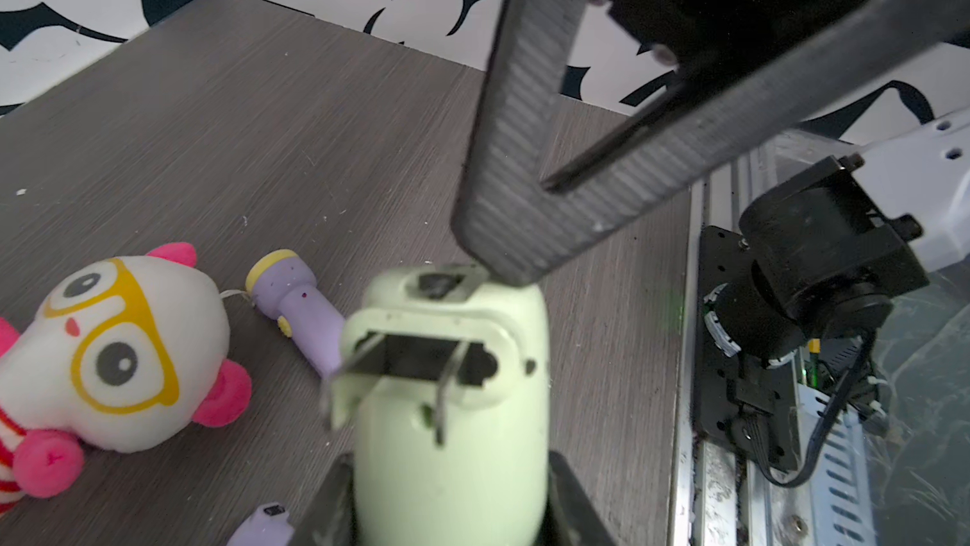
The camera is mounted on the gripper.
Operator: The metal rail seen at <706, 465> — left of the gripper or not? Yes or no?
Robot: No.
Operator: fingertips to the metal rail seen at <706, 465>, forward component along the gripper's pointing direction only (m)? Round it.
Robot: The fingertips would come level with the metal rail seen at <706, 465> after a forward move of 0.14 m.
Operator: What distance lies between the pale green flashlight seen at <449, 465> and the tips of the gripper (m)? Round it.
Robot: The straight-line distance between the gripper tips and the pale green flashlight seen at <449, 465> is 0.03 m.
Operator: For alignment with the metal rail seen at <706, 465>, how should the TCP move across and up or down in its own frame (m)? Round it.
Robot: To line the gripper up with the metal rail seen at <706, 465> in its own frame, it should move 0.19 m right and 0.19 m down.
